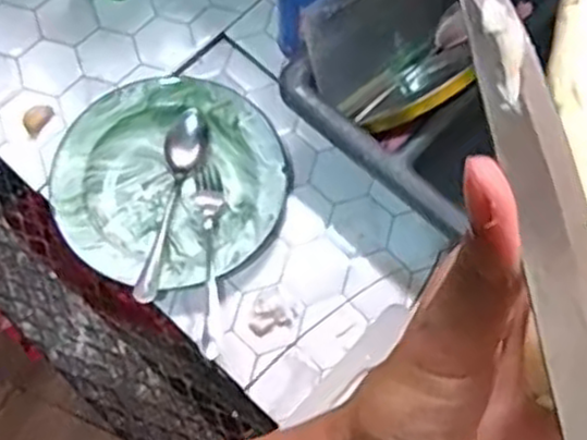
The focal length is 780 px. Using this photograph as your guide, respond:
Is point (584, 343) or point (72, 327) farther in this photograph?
point (72, 327)

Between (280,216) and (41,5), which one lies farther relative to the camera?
(41,5)

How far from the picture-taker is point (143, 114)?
2.556 feet

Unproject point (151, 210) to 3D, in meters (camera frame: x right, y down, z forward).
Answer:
(-0.135, -0.009, 0.754)

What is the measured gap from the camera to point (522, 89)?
179 millimetres

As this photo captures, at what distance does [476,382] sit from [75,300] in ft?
1.915

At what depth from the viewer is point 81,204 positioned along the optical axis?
28.76 inches

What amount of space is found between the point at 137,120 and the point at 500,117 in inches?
25.09

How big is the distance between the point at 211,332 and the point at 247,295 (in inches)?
1.88

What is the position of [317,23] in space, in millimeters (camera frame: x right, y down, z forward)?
(22, -177, 707)

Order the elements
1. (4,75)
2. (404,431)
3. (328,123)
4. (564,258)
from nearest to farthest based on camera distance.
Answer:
(564,258) → (404,431) → (328,123) → (4,75)

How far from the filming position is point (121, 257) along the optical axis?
716mm

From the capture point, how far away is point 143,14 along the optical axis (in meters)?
0.826

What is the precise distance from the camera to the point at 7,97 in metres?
0.794

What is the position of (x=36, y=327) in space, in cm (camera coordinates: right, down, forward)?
(-23.4, 9.8, 72.0)

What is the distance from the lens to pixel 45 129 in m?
0.780

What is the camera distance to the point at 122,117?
77.5 cm

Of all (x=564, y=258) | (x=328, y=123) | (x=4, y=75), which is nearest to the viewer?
(x=564, y=258)

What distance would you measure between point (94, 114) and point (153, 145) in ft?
0.206

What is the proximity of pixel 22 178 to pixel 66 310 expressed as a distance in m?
0.144

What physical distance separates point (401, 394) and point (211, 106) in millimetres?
598

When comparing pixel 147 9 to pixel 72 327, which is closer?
pixel 72 327

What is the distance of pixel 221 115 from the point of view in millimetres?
776
